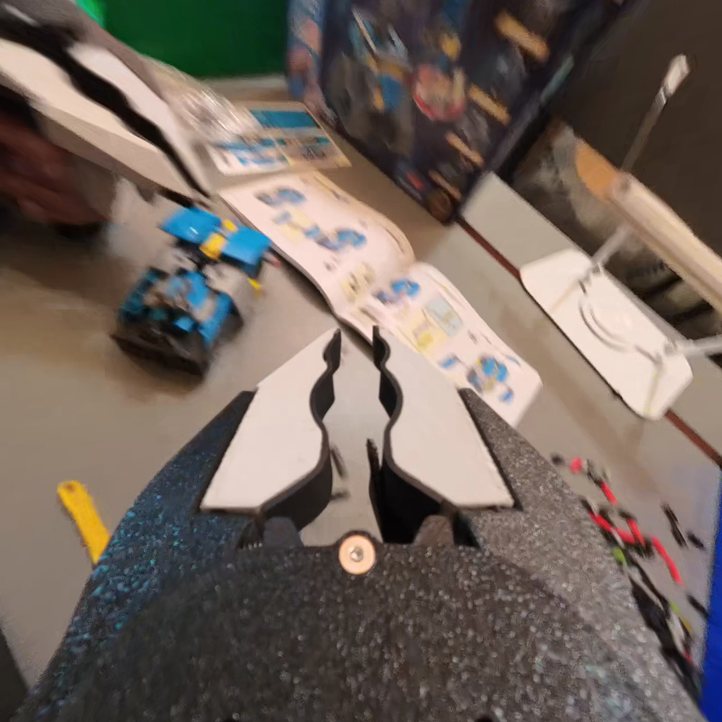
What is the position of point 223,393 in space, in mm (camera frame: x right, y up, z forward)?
(-101, -24, 222)

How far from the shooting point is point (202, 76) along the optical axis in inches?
15.65

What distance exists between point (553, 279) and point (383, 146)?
0.284m

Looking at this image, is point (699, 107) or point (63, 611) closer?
point (63, 611)

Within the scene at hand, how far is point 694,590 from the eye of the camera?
254 mm

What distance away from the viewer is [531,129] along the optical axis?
1.243m

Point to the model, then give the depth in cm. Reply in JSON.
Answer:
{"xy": [183, 289], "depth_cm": 19.7}

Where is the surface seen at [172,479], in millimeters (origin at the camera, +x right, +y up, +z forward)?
(-42, -27, 68)

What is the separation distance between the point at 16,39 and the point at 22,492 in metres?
0.229

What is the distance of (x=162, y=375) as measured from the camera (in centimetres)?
21.5

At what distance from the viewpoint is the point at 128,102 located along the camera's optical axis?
15.4 cm

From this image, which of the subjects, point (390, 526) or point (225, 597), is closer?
point (225, 597)

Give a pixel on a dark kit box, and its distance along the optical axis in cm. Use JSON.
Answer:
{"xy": [410, 78], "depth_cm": 32.2}

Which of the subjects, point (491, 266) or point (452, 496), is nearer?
point (452, 496)

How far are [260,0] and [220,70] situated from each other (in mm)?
90

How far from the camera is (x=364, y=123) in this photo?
391 millimetres

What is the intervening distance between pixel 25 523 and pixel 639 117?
522 mm

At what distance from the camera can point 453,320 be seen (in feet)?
1.013

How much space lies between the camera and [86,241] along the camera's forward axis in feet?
0.806
